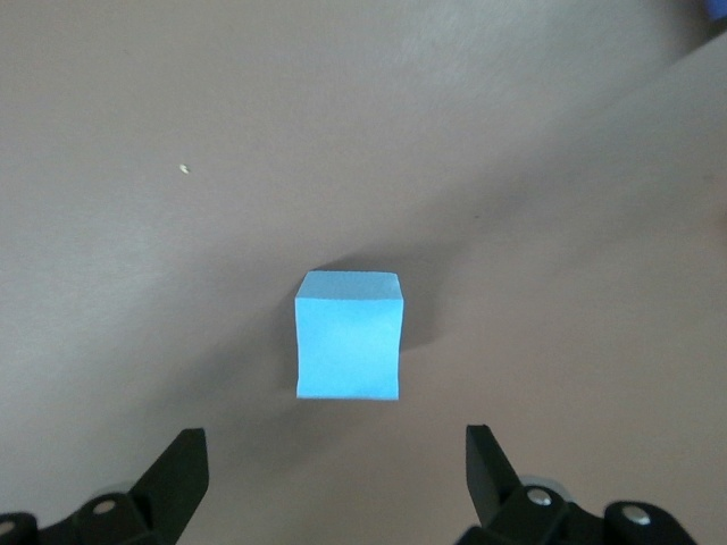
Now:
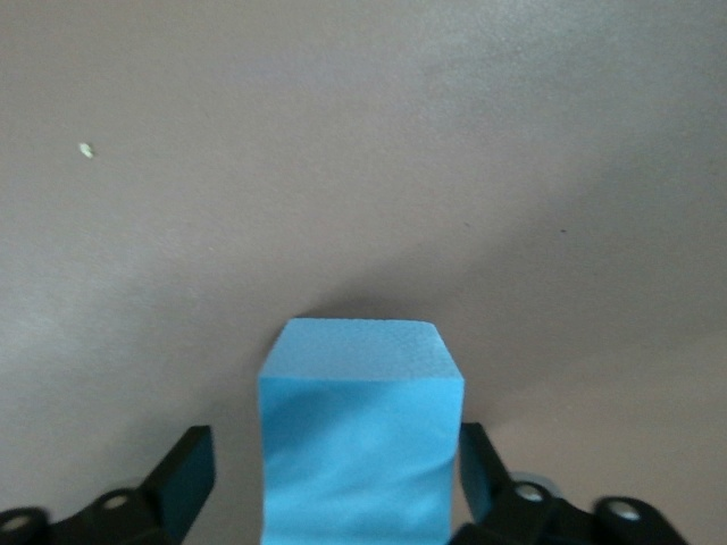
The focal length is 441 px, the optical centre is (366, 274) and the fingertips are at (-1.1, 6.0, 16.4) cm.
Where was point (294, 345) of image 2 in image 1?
[313, 284]
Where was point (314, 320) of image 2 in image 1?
[323, 272]
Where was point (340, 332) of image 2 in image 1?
[339, 278]
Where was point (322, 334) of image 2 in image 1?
[328, 279]
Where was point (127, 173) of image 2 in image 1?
[209, 182]
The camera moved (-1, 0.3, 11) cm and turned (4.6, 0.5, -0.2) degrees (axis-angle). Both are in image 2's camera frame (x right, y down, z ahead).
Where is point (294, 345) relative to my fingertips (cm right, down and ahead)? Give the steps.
Same point in image 1: (313, 284)
Lens distortion: small
Without the rotation = (313, 284) rotated by (-4.6, -0.5, 0.2) degrees = (309, 319)
Disparity in y = 319 - 345 = -26 px
Pixels from centre = 319 - 274 = 45 px
Depth = (focal length * move down - pixels from centre * move ahead) / disparity = (441 * 0.3 - 45 * 11) / (-26) = (132.3 - 495) / (-26) = -362.7 / (-26) = 13.9 cm
Right of the camera = (x - centre x) * depth / focal length = (294 - 366) * 13.9 / 441 = -2.3 cm
Down from the camera = (y - centre y) * depth / focal length = (345 - 274) * 13.9 / 441 = 2.2 cm
From the fingertips = (right, down, depth) - fingertips = (-2.3, 2.2, 13.9) - (-1.1, 6.0, 16.4) = (-1.2, -3.8, -2.5) cm
Between the fingers? no
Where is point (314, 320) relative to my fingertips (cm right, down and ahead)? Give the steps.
Same point in image 1: (323, 272)
Lens distortion: small
Without the rotation = (323, 272) rotated by (-4.6, -0.5, 0.2) degrees = (319, 307)
Disparity in y = 307 - 320 = -13 px
Pixels from centre = 307 - 274 = 33 px
Depth = (focal length * move down - pixels from centre * move ahead) / disparity = (441 * 0.3 - 33 * 11) / (-13) = (132.3 - 363) / (-13) = -230.7 / (-13) = 17.7 cm
Right of the camera = (x - centre x) * depth / focal length = (314 - 366) * 17.7 / 441 = -2.1 cm
Down from the camera = (y - centre y) * depth / focal length = (320 - 274) * 17.7 / 441 = 1.8 cm
From the fingertips = (right, down, depth) - fingertips = (-2.1, 1.8, 17.7) - (-1.1, 6.0, 16.4) = (-1.0, -4.2, 1.3) cm
Between the fingers? no
